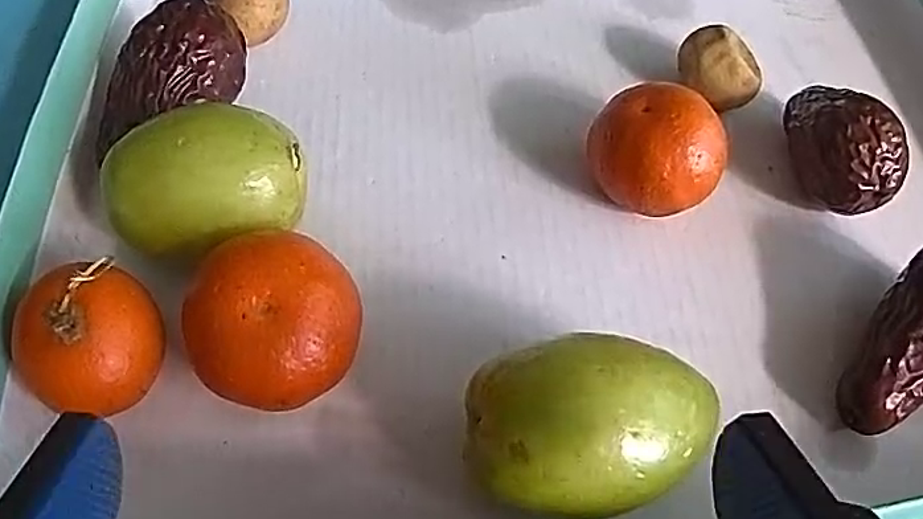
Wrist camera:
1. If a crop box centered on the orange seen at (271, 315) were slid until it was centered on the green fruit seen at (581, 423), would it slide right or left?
right
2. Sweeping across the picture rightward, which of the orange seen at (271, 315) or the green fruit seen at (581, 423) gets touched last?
the green fruit
